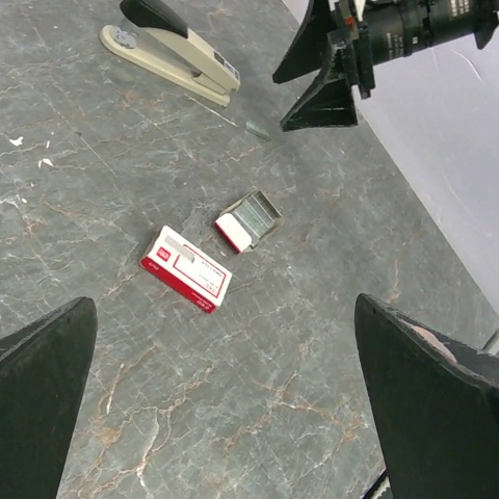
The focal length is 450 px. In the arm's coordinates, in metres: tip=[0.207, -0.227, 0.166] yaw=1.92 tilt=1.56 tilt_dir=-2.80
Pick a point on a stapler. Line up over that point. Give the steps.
Stapler: pixel (202, 73)
Going straight down, the gripper lands at: (68, 430)
Error right in the picture ~ 0.053 m
Error up in the picture ~ 0.373 m
Picture right, in the arm's axes = (cos(yaw), sin(yaw)) = (cos(1.92), sin(1.92)) = (-0.342, 0.940)
Picture up, in the arm's axes = (-sin(yaw), cos(yaw)) = (-0.940, -0.342)
Move = error right * picture right + error up * picture up = 0.053 * (-0.342, 0.940) + 0.373 * (-0.940, -0.342) = (-0.369, -0.078) m
Goal = tip + move = (0.207, -0.227) + (-0.369, -0.078) = (-0.162, -0.305) m
Distance to move = sqrt((-0.369)**2 + (-0.078)**2) = 0.377 m
Already lined up (within 0.02 m)? 0.377 >= 0.02, so no
